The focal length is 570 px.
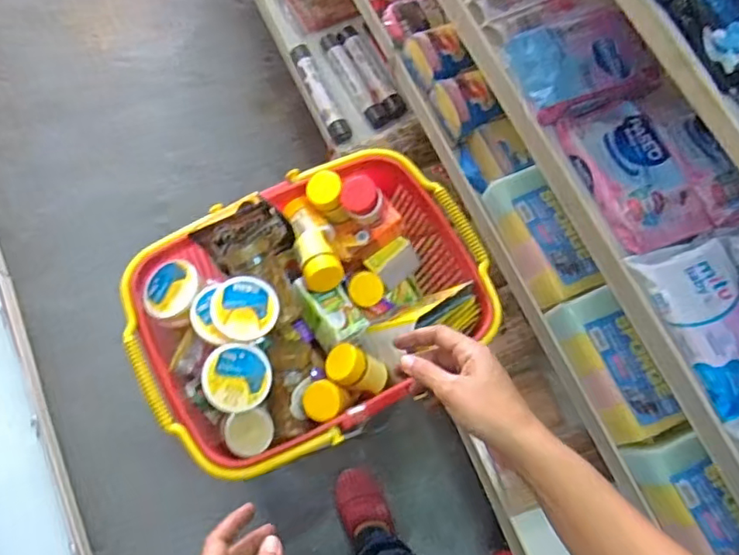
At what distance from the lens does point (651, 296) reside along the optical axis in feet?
2.268

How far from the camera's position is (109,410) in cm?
125.7

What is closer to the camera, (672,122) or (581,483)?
(581,483)

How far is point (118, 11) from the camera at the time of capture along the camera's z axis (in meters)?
1.584

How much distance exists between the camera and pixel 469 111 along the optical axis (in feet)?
3.173

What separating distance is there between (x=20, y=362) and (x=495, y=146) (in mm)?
1009

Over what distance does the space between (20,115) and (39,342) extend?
718 mm

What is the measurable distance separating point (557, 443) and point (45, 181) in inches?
57.44

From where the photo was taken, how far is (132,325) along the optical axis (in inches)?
24.86

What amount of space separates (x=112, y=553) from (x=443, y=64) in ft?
3.866

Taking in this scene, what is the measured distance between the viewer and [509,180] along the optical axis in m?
0.913

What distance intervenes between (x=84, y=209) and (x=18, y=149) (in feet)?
0.995

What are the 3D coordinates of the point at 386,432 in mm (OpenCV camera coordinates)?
(35, 359, 1336)

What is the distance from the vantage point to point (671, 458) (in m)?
0.806

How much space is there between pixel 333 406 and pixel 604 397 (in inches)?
16.76

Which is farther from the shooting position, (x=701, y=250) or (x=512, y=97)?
(x=512, y=97)

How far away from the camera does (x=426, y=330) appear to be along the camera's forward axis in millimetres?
520

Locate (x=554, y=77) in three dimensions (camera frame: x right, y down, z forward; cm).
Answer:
(22.6, -24.9, 73.7)

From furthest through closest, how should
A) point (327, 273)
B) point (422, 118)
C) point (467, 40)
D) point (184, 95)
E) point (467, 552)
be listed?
point (184, 95) → point (467, 552) → point (422, 118) → point (467, 40) → point (327, 273)

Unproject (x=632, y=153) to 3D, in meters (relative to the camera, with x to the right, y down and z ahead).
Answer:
(0.320, -0.154, 0.745)

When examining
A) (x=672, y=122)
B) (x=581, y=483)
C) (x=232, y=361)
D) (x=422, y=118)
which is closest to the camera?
(x=581, y=483)

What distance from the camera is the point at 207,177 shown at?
1.440 m

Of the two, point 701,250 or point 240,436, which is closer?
point 240,436
